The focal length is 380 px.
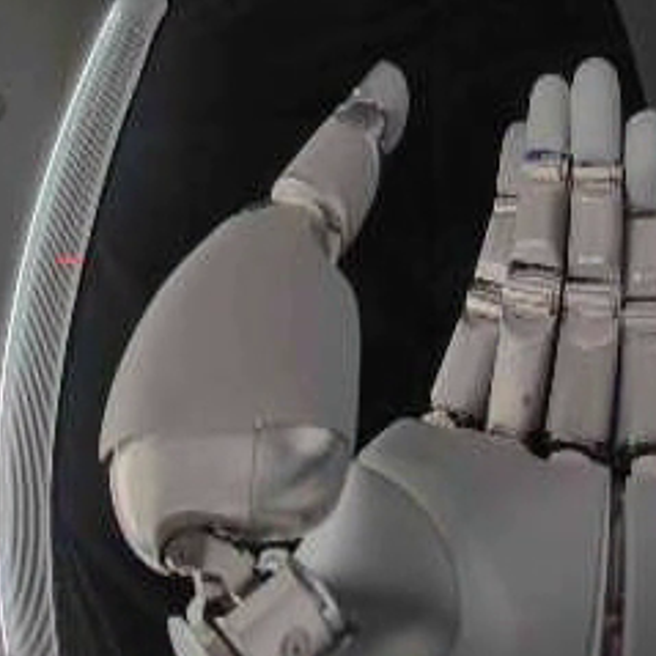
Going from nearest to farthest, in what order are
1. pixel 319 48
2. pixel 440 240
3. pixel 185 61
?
pixel 440 240 → pixel 319 48 → pixel 185 61

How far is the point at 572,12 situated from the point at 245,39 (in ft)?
3.187

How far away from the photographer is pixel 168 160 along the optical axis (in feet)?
3.937

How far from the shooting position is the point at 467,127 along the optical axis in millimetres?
646

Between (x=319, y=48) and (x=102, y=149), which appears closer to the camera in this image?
(x=319, y=48)

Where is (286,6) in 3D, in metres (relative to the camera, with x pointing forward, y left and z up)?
(0.976, 0.161, 0.765)

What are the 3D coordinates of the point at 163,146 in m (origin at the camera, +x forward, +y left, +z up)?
(1.235, 0.609, 0.479)

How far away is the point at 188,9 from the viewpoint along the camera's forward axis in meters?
1.314

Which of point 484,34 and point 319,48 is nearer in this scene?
point 484,34

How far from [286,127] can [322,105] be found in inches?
4.38

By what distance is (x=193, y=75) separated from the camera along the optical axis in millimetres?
1194

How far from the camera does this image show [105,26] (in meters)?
1.322

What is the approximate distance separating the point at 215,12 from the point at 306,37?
1.793 ft

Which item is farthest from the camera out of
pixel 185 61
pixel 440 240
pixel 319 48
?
pixel 185 61

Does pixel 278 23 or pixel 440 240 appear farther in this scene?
pixel 278 23

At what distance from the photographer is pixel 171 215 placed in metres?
1.147

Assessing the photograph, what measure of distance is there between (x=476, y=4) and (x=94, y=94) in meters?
1.573

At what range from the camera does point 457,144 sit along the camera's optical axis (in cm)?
65.2

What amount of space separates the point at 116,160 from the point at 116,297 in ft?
1.664

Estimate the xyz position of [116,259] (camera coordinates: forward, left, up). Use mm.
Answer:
(1327, 802, 164)

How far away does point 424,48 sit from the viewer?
0.717 m

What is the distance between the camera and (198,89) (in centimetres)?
116.3

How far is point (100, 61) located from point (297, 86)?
3.673ft
